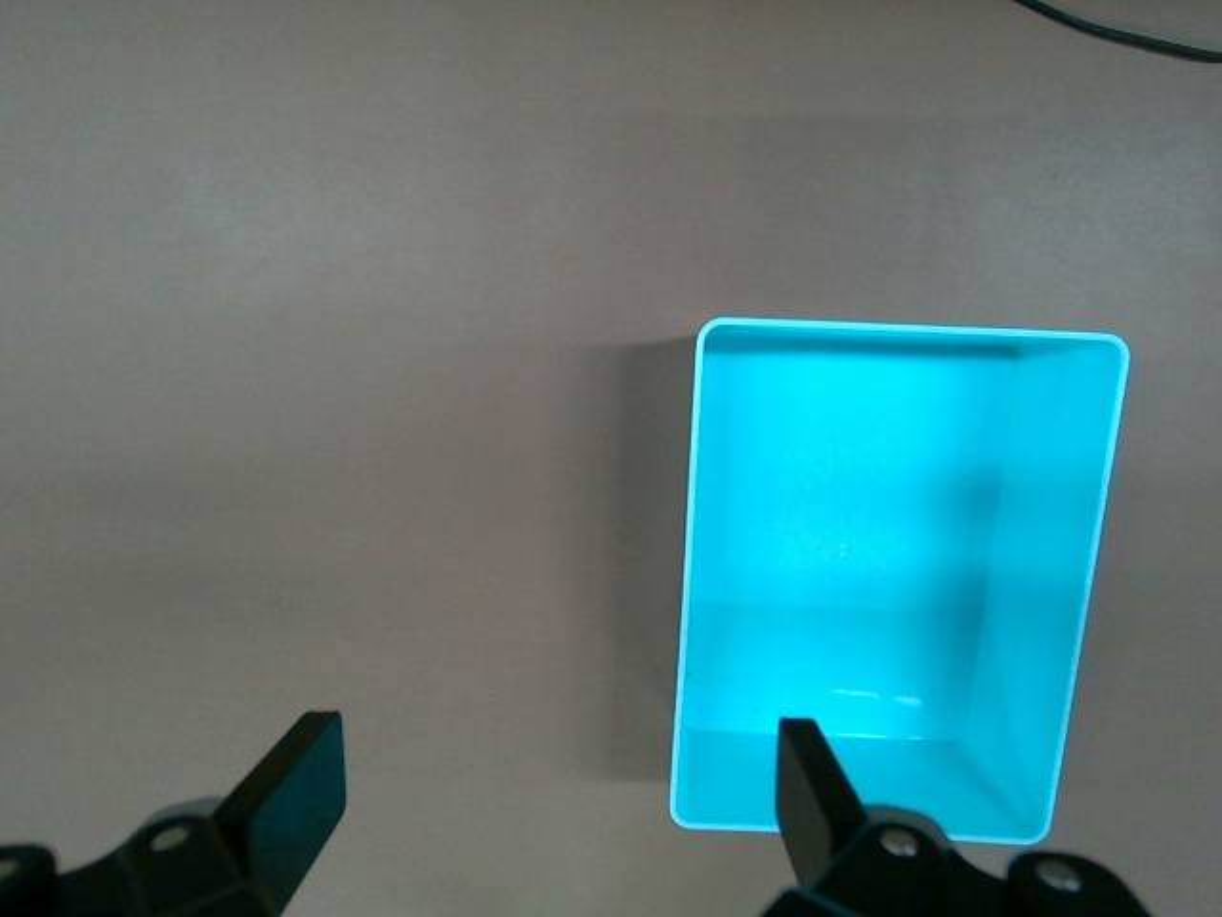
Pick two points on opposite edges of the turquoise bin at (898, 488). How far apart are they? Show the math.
True size ≈ 25.2 cm
Edge pixels: (685, 568), (1089, 592)
Apparent size = √((1089 − 685)² + (592 − 568)²) = 405 px
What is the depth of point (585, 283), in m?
0.502
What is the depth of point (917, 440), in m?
0.515
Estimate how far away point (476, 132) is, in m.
0.486
